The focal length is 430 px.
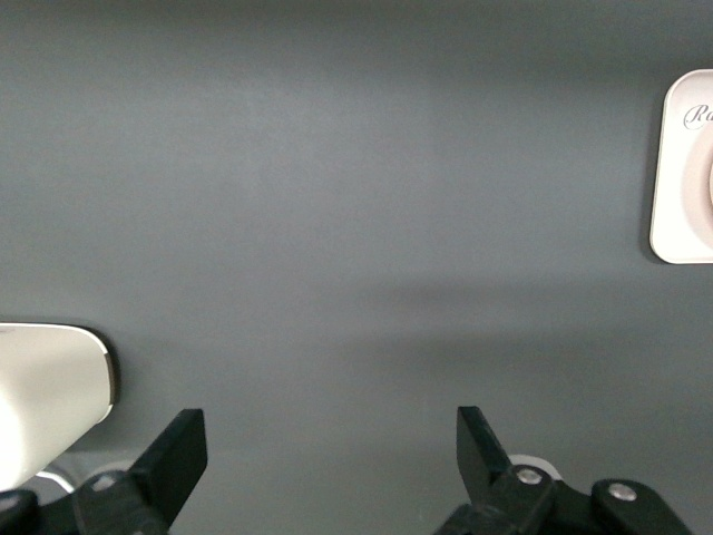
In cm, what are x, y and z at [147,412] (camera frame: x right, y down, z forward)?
(-28.0, 18.5, 56.5)

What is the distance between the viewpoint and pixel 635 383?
555mm

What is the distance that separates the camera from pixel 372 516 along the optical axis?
592mm

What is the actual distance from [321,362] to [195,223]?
0.760 feet

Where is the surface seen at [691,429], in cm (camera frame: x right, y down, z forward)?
(43.8, 20.8, 56.6)

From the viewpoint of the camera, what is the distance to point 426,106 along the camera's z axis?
0.495 meters

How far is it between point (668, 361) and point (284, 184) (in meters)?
0.534

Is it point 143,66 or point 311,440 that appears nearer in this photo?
point 143,66

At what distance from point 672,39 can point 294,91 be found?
1.406 ft

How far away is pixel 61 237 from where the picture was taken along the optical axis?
0.523 meters

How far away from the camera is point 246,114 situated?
1.630ft

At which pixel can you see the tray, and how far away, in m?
(675, 212), 0.511 m

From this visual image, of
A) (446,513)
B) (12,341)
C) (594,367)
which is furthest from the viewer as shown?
(446,513)

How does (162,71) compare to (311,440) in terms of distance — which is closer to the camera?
(162,71)

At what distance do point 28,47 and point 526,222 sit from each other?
60.7 cm

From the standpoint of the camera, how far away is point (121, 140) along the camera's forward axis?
502mm

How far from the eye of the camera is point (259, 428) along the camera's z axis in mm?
569

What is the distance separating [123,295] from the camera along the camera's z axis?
1.760 feet
